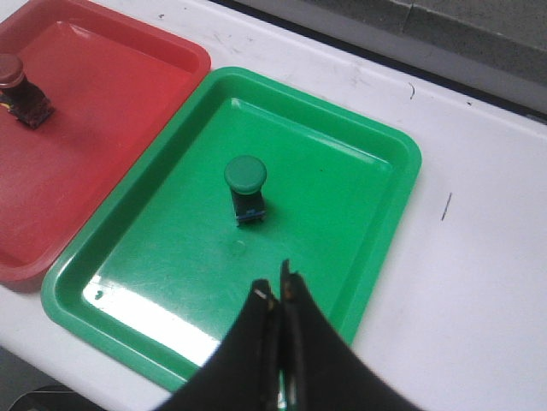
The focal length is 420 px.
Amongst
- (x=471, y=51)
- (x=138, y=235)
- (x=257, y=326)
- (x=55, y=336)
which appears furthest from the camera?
(x=471, y=51)

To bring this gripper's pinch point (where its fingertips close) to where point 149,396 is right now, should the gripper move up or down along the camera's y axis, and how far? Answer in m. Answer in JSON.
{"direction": "down", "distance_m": 0.131}

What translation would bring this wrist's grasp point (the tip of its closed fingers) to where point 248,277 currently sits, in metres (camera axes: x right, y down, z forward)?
(-0.025, 0.046, 0.284)

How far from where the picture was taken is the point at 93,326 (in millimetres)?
349

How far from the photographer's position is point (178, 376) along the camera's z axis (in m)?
0.334

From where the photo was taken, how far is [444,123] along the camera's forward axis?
0.509 metres

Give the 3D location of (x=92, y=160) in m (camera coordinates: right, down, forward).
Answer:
(-0.192, -0.038, 0.455)

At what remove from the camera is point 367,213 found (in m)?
0.442

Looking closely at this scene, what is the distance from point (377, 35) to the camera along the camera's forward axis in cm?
53.0

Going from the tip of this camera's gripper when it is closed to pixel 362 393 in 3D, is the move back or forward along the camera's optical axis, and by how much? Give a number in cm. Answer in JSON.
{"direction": "back", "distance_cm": 5.3}

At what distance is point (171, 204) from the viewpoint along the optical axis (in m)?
0.435

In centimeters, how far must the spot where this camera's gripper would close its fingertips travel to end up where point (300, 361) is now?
4.3

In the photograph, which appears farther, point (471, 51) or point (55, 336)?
point (471, 51)

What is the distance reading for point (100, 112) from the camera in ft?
1.605

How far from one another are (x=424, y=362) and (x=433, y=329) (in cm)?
3.2

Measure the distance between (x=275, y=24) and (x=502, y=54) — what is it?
0.947 feet

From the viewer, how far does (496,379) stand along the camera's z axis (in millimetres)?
367

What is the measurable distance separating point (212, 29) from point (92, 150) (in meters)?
0.238

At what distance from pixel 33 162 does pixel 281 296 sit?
436 millimetres

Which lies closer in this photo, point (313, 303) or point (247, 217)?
point (313, 303)

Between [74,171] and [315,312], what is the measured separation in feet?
1.375

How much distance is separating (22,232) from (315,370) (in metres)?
0.419

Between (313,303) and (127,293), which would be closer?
(313,303)

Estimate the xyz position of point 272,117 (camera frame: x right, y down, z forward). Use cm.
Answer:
(0.1, -9.3, 50.2)

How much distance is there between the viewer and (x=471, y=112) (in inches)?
20.48

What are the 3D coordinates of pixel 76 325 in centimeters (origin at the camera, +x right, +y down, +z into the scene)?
(-15.9, 10.6, 34.8)

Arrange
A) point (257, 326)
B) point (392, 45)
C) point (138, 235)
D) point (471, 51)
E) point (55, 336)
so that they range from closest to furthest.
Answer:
point (257, 326) → point (55, 336) → point (138, 235) → point (471, 51) → point (392, 45)
